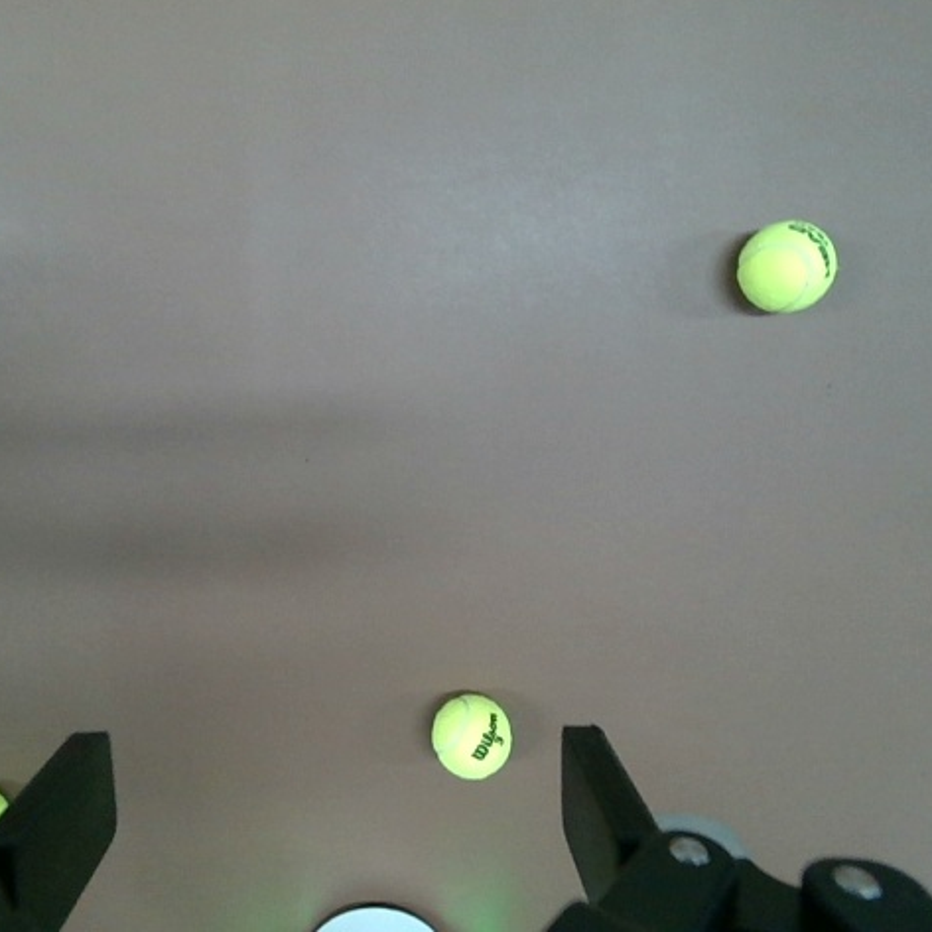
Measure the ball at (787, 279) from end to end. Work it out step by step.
Physical size ≈ 6.5 cm
Endpoints: (787, 221), (787, 312)
Size in the image = 312 − 221 = 91 px
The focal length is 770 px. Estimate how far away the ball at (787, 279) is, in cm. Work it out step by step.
Depth = focal length × physical size / size in the image = 770 × 6.5 / 91 = 55.0 cm
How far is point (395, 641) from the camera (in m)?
0.675
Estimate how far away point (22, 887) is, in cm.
11.5
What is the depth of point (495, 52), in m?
0.571
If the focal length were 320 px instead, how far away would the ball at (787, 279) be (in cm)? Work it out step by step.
Depth = focal length × physical size / size in the image = 320 × 6.5 / 91 = 22.9 cm
